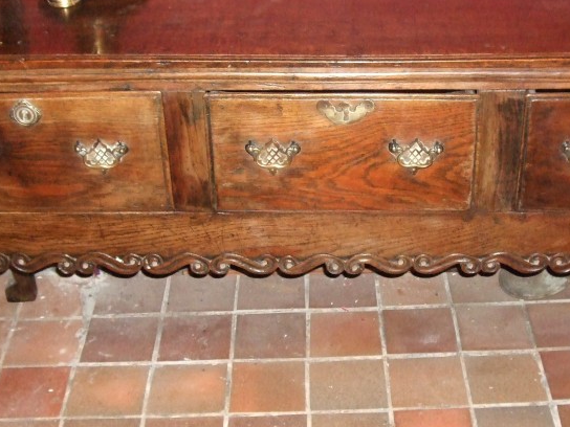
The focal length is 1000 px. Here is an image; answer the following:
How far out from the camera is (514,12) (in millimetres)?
1827

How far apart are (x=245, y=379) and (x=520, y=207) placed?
84cm

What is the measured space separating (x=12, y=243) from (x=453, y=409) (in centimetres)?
102

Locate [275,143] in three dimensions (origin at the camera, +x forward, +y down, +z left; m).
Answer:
(1.79, -0.13, 0.02)

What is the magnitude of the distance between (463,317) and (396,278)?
0.23 meters

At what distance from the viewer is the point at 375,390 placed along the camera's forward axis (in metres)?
2.30

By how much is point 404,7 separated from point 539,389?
3.18 ft

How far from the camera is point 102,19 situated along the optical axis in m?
1.86

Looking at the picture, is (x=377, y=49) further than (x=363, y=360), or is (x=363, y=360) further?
(x=363, y=360)

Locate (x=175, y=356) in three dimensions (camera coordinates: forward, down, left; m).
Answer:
(2.43, 0.34, 0.26)

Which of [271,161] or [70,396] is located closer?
[271,161]

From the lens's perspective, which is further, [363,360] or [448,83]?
[363,360]

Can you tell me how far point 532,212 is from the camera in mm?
1848

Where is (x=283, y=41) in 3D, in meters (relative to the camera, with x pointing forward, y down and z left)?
(1.75, -0.30, 0.00)

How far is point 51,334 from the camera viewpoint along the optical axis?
2.51 meters

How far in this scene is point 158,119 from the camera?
1.78 meters

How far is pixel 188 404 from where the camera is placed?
7.53 feet

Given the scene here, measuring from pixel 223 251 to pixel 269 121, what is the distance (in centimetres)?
31

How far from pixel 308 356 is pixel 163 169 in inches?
30.0

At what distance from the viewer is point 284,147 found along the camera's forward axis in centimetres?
180

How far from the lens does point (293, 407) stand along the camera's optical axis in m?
2.27
